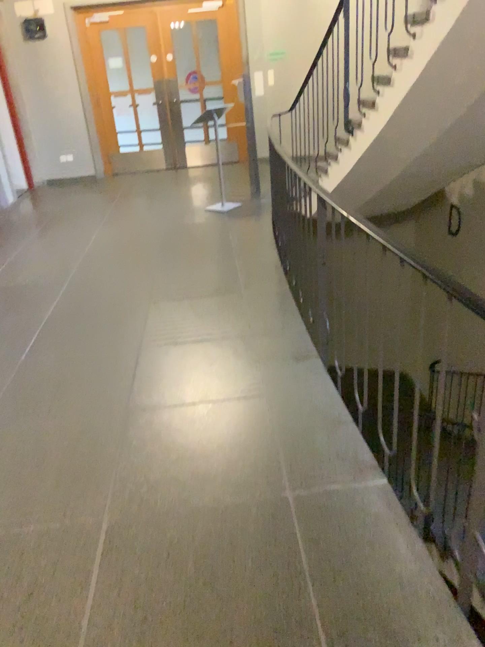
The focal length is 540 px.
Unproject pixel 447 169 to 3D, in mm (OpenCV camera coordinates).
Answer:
(1741, -1244, 4535)

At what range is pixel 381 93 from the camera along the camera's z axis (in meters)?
3.69

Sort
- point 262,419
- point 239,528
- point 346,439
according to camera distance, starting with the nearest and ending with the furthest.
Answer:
1. point 239,528
2. point 346,439
3. point 262,419

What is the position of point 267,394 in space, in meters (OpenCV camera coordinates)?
(0.13, 0.38, 2.62)

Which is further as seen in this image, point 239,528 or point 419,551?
point 239,528

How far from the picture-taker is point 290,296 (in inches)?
146

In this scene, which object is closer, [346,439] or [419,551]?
[419,551]

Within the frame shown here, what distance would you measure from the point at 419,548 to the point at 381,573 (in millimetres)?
164

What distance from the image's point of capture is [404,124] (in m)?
3.69

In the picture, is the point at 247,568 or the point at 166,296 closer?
the point at 247,568

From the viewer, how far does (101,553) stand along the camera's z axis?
1.83 meters

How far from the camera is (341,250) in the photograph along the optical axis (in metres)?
2.27

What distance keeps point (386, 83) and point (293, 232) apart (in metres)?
1.17

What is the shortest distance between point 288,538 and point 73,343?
195 cm

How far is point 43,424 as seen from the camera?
2547mm

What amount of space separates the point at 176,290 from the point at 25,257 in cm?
182

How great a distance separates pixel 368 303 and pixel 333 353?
49 cm

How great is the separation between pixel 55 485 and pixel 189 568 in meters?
0.72

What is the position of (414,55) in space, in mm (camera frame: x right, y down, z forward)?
(996, -1502, 3086)

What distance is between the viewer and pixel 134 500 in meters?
2.04

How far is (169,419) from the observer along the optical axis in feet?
8.17

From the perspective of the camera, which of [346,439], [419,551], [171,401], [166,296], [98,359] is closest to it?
[419,551]

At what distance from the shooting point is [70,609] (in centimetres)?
164
